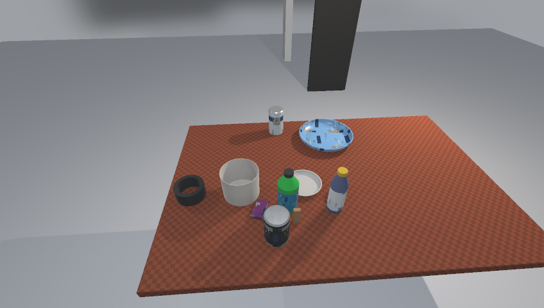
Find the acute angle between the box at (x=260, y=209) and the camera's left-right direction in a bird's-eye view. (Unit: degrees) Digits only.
73

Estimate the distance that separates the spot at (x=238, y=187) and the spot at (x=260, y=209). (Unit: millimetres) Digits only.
105

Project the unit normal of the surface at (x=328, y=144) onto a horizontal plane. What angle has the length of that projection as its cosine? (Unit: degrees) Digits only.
90

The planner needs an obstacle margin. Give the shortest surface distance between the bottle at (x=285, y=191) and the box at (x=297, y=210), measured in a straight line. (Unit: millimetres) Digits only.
24

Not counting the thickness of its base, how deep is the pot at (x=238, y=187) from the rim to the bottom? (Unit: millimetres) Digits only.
101

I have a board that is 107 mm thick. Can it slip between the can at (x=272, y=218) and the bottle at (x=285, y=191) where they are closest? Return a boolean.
false

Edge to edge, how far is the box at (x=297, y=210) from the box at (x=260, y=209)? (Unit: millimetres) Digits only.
92

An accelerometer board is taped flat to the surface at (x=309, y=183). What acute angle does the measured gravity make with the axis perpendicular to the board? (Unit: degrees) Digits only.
0

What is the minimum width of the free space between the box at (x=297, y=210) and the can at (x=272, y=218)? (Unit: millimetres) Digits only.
33

